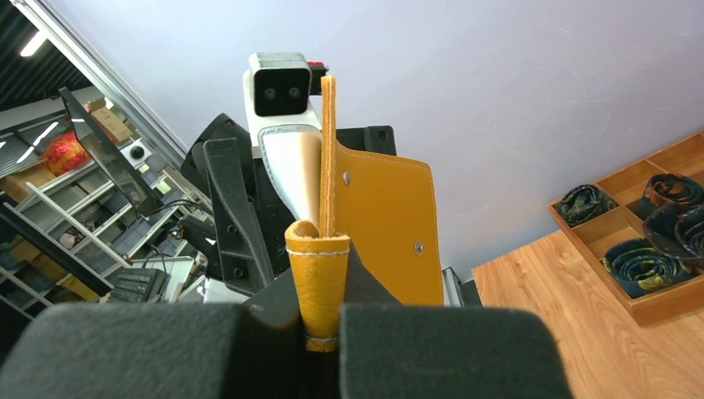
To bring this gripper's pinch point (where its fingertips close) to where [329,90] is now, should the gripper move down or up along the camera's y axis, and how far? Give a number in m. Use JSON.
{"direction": "up", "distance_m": 0.055}

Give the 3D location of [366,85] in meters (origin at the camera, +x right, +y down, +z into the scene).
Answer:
(0.030, -0.191, 0.608)

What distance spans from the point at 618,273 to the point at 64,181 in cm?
450.2

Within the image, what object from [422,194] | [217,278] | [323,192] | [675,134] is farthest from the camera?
[675,134]

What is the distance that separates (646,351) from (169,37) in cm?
83.0

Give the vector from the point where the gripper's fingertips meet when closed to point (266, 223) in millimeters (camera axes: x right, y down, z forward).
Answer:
(-53, -1, 108)

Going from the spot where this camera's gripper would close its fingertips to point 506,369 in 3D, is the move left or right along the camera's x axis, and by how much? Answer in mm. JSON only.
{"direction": "right", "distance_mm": 19}

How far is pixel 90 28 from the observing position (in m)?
0.595

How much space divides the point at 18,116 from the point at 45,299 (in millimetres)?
1884

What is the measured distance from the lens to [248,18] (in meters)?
0.571

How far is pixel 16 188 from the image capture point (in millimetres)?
3362

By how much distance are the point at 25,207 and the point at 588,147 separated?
177.63 inches

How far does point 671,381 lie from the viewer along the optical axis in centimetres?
40.9

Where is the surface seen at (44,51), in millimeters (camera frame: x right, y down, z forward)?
(-2875, -1372, 3341)

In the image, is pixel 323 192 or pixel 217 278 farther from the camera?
pixel 217 278

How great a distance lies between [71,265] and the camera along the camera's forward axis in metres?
3.621

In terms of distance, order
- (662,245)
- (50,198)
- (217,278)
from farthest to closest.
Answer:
(50,198)
(662,245)
(217,278)

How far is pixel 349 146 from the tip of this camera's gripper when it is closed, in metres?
0.141

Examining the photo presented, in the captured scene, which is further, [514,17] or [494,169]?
[494,169]

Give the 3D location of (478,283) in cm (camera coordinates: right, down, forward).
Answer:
(25.4, 16.9, 69.7)

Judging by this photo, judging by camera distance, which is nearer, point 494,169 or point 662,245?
point 662,245

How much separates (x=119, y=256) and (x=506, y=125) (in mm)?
4171

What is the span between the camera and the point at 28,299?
363.0 centimetres

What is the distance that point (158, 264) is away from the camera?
2.162 feet

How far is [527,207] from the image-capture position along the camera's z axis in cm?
69.4

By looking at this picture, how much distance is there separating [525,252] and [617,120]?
276 millimetres

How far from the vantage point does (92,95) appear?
355.0 centimetres
